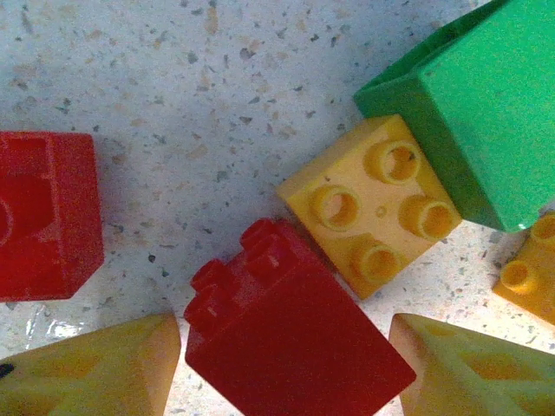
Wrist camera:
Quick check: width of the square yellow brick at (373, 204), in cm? It's about 3.1 centimeters across.
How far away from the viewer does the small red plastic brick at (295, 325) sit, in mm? Its depth is about 67 millimeters.
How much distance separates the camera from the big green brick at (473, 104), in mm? 62 millimeters from the camera.
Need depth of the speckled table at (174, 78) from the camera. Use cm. It's roughly 8.2 centimeters from the lens.
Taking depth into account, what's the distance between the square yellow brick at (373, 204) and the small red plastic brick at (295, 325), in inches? I get 1.2 inches.
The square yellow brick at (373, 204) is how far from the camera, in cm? 7.5 centimeters or so.
